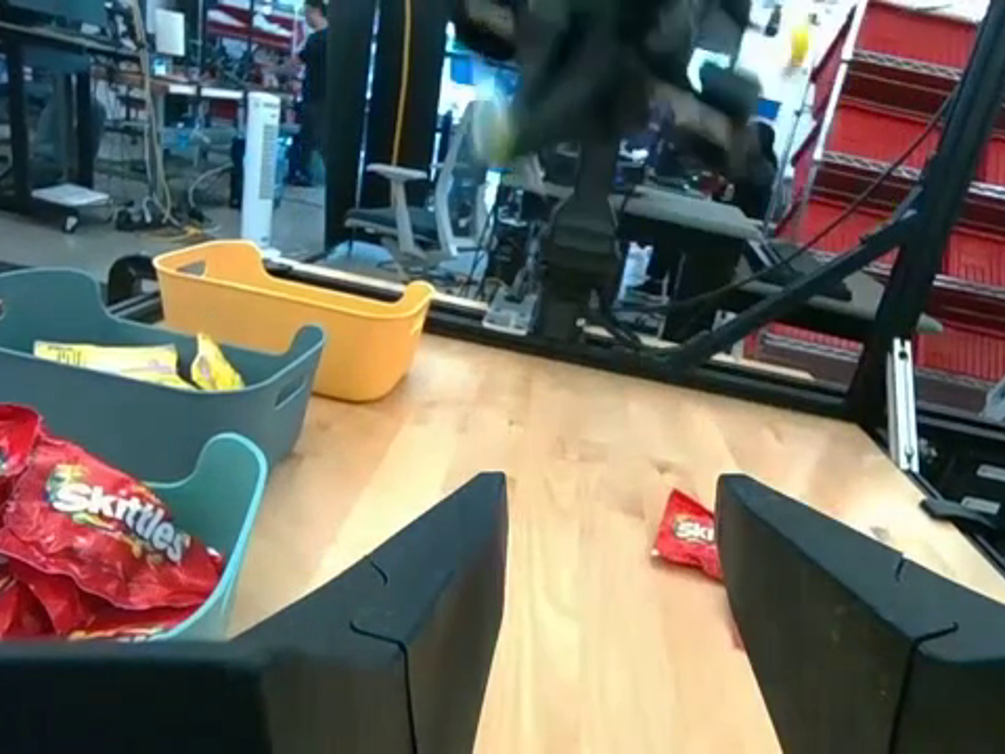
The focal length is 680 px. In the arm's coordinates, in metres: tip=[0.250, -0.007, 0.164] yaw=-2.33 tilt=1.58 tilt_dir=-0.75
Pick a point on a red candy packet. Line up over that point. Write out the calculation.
Red candy packet: at (685, 541)
Going straight down, the gripper lands: below the image
Error right in the image ≈ 0.101 m
Error up in the image ≈ 0.279 m
Image right, in the arm's axes = (cos(yaw), sin(yaw)) = (cos(-2.33), sin(-2.33)) = (-0.688, -0.725)
Image up, in the arm's axes = (-sin(yaw), cos(yaw)) = (0.725, -0.688)
Move = error right × image right + error up × image up = 0.101 × (-0.688, -0.725) + 0.279 × (0.725, -0.688) = (0.133, -0.265) m
New position = tip + move = (0.250, -0.007) + (0.133, -0.265) = (0.383, -0.272) m
Distance to move = √(0.133² + (-0.265)²) = 0.297 m
Lined up to begin with (within 0.02 m)? 0.297 ≥ 0.02, so no
